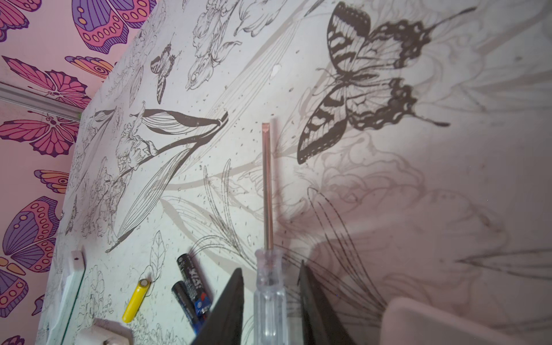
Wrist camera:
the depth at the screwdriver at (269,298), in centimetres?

The screwdriver at (269,298) sits about 8.8 centimetres away.

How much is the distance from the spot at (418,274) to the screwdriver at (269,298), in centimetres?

It comes to 6.1 centimetres.

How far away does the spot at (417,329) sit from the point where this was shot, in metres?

0.071 metres from the camera.

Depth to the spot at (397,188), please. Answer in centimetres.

8.3 centimetres, roughly.

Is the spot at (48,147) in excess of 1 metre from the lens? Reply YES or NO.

NO

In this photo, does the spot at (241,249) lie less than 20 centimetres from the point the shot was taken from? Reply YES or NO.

YES

